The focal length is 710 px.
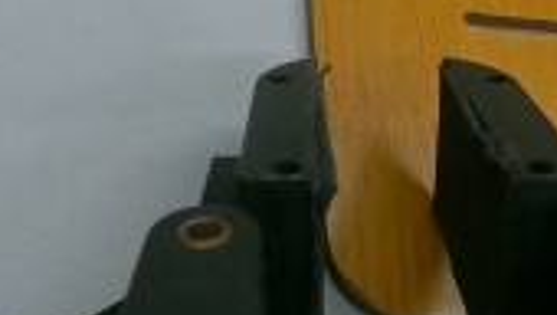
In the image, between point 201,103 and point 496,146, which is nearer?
point 496,146

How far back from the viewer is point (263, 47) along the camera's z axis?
4.09 inches

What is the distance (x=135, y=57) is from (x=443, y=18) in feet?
0.17

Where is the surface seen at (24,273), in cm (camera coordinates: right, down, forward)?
(-2.9, 1.3, 8.7)

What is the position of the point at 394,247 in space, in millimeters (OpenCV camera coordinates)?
(15, 12, 95)

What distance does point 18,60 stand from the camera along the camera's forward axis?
96 millimetres

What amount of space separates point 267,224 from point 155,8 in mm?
44

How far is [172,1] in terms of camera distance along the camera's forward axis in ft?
0.34

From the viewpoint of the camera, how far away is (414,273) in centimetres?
9.4

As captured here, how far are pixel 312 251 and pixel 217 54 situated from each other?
0.128ft

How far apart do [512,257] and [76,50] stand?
0.205 feet

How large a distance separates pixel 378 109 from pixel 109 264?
0.136ft

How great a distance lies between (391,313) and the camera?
0.298ft

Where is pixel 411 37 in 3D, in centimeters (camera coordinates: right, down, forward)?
(2.2, -1.9, 11.3)

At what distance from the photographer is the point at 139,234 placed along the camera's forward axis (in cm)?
9.0

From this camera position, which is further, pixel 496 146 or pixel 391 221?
pixel 391 221

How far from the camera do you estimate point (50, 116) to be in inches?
3.71

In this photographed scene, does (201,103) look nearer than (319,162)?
No

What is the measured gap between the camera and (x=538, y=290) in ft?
0.24

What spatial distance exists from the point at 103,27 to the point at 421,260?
54 mm

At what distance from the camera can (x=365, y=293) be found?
0.09 meters
